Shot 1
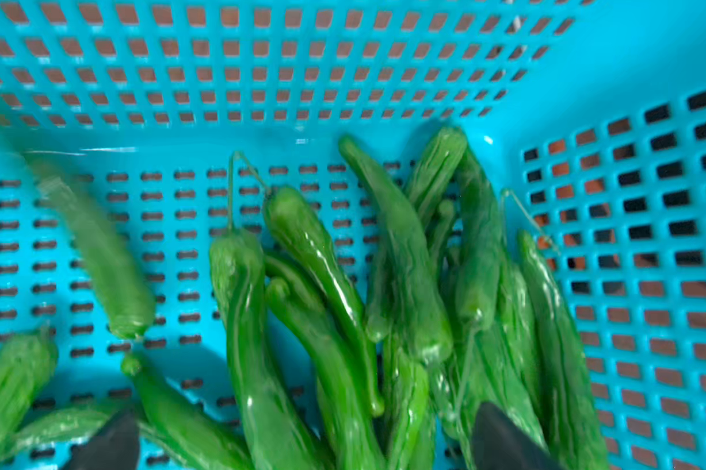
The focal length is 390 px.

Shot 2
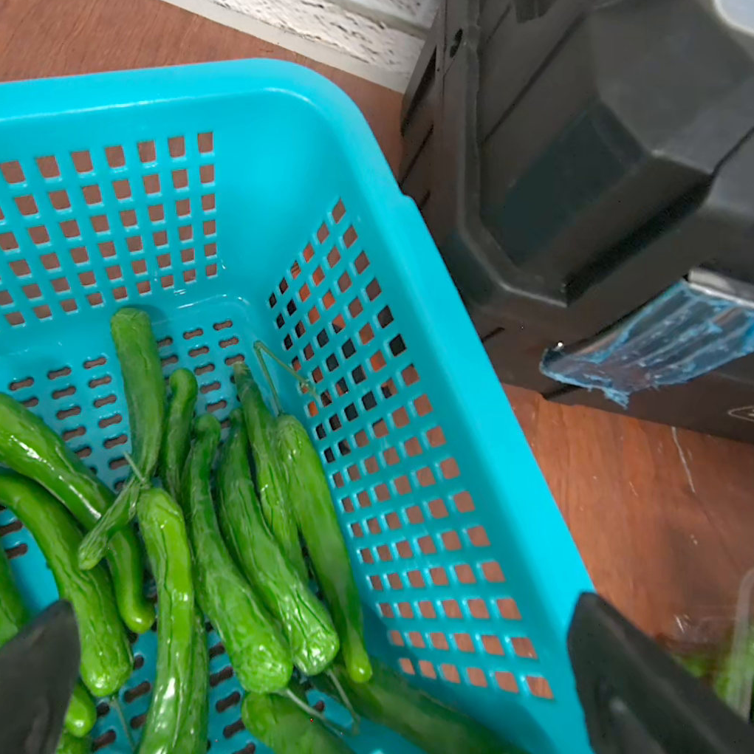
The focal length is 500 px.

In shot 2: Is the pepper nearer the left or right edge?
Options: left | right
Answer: left
